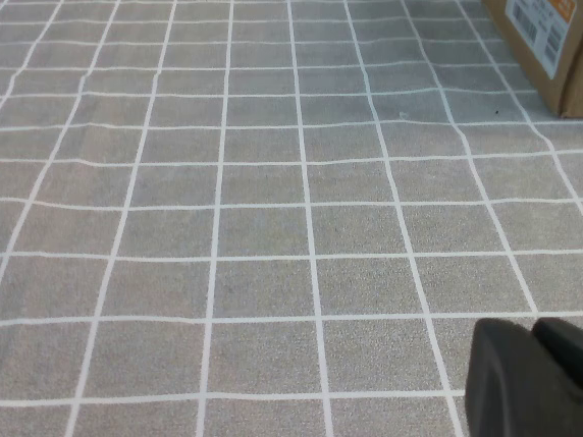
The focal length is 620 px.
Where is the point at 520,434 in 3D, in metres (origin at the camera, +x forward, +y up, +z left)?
(0.076, -0.026, -0.028)

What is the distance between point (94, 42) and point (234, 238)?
25.4 cm

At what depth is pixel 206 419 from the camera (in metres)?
0.238

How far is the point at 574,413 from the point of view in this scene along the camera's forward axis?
0.264 feet

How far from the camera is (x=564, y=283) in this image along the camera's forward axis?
0.959 ft

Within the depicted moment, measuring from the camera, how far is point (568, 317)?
27.7 cm

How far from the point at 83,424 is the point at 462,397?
0.148 metres

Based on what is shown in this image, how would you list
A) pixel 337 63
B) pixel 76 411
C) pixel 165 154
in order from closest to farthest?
pixel 76 411 → pixel 165 154 → pixel 337 63

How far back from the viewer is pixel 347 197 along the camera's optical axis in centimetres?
34.0

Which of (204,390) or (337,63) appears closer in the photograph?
(204,390)

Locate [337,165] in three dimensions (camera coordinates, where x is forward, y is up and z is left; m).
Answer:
(0.362, 0.031, -0.027)

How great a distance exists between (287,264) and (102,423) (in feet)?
0.365

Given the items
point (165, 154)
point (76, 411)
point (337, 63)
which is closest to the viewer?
point (76, 411)

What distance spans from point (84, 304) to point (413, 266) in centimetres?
15.6

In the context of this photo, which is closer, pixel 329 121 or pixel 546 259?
pixel 546 259

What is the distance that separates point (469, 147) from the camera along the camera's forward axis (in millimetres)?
375

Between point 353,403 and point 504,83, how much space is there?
28.1 centimetres

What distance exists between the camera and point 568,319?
0.277m

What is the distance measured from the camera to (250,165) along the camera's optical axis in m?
0.363

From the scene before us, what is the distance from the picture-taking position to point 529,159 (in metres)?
0.366

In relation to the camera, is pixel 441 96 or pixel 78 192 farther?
pixel 441 96

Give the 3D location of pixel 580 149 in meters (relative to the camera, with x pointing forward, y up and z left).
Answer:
(0.373, 0.041, -0.171)

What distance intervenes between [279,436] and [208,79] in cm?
27.9
